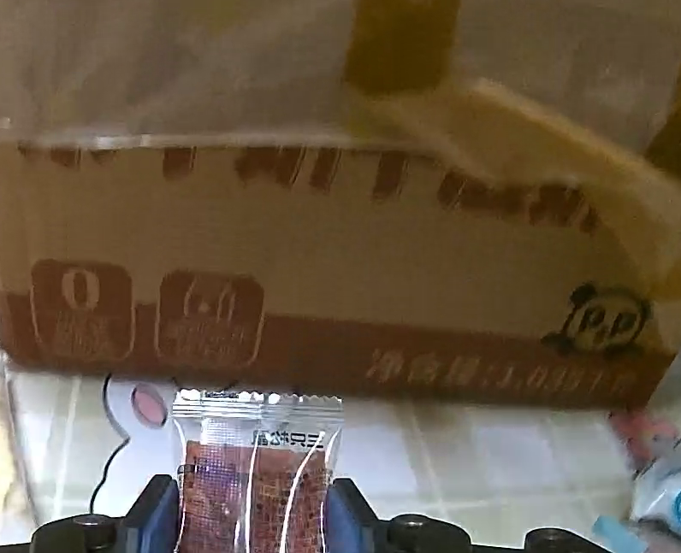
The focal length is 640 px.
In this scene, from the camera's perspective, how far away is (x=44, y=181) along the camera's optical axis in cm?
18.4

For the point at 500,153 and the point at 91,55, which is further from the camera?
the point at 500,153

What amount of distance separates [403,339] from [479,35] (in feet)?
0.40

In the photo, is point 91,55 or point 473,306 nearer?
point 91,55

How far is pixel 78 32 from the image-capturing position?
0.16 m

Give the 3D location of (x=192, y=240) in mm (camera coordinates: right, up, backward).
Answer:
(-49, 12, -208)

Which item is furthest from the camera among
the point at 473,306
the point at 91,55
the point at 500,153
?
the point at 473,306

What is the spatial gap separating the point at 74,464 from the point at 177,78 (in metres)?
0.13

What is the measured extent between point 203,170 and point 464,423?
158 millimetres

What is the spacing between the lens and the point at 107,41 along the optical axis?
0.16 meters

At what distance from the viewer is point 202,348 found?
0.24 m

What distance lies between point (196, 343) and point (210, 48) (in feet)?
0.37

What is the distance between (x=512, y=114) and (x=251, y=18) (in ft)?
0.28

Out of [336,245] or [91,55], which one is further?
[336,245]

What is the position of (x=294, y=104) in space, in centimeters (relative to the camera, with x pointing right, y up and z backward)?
(-1.3, 5.1, -18.3)

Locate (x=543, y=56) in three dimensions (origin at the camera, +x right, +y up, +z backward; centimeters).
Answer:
(6.6, 7.0, -18.6)

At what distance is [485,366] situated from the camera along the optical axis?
26.4 cm

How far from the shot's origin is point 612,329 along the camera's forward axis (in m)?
0.26

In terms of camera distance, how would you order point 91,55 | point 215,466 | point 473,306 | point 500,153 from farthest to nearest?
1. point 473,306
2. point 500,153
3. point 91,55
4. point 215,466

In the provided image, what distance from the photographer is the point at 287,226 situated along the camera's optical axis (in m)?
0.21

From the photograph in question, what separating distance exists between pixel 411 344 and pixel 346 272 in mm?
46

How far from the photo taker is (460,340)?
0.25 meters

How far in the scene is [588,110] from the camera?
7.82 inches
